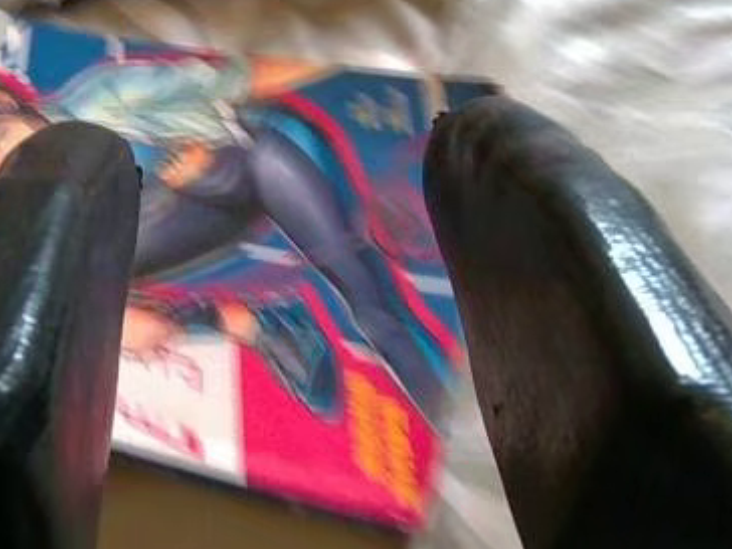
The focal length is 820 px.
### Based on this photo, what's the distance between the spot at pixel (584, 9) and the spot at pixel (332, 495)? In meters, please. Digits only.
0.222

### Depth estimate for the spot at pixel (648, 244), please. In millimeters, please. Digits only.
67

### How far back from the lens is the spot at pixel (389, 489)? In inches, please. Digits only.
8.5

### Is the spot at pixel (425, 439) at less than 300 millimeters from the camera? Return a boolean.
True

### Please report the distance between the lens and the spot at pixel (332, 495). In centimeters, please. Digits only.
21.2

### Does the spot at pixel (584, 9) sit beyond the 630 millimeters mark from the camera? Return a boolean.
False

